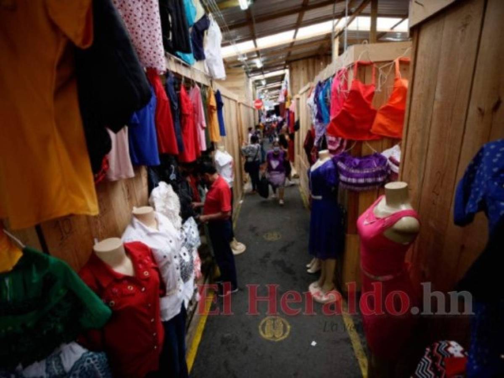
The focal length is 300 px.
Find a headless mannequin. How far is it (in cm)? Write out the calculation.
Position in the image: (327, 262)
Opposite edges: (321, 150), (326, 291)
Size in the image = √((326 - 321)² + (291 - 150)²) = 141 px
Real size ≈ 163.8 cm
Depth = focal length × real size / size in the image = 300 × 163.8 / 141 = 348.5 cm
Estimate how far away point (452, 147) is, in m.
1.757
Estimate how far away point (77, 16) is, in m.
1.218
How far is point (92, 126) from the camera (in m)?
1.370
